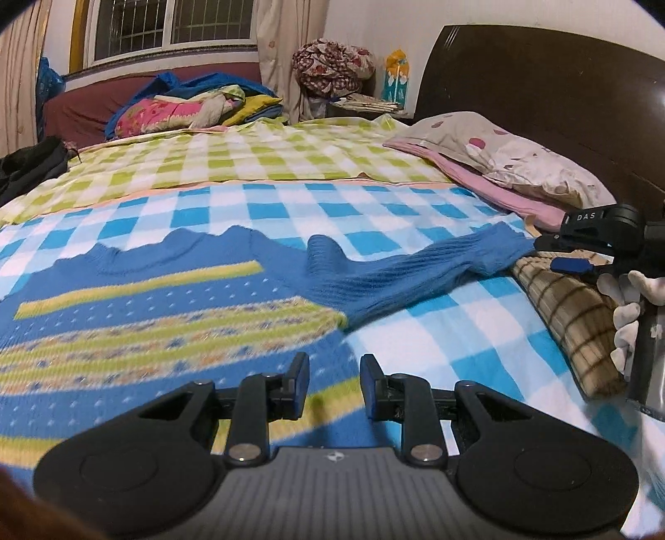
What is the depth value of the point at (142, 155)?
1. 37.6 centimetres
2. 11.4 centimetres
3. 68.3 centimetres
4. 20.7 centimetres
3.
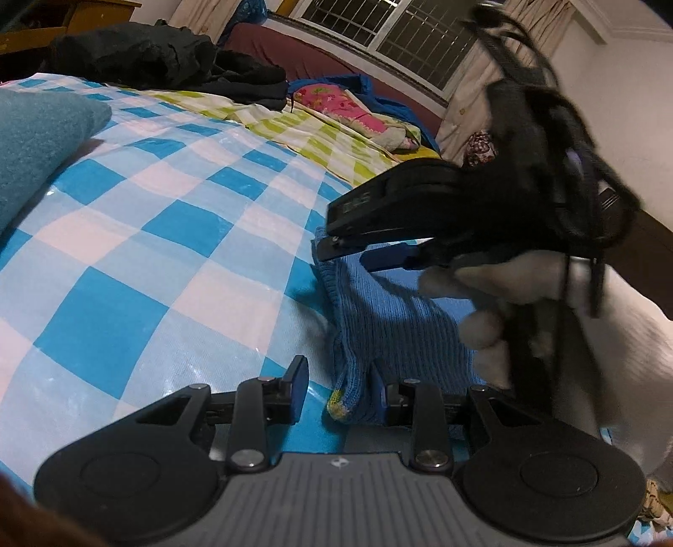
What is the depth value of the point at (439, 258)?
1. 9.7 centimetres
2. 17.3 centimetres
2.
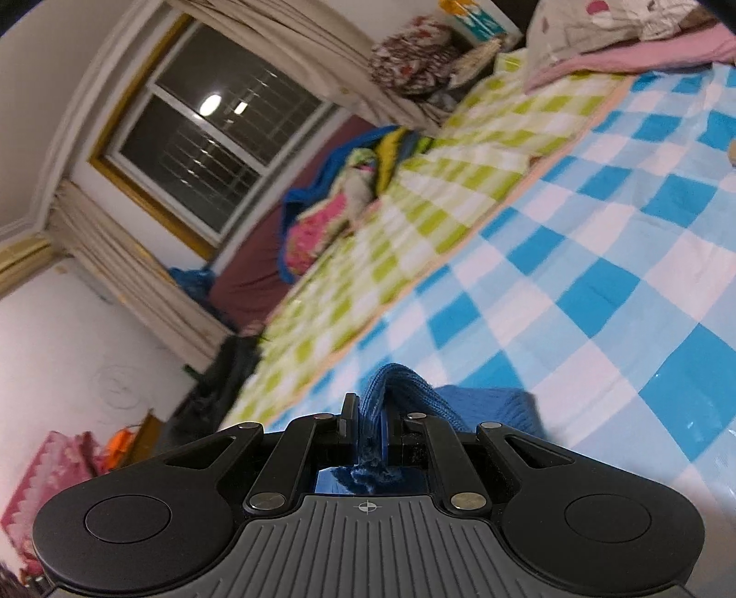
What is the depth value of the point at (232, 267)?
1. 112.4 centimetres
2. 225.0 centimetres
2.
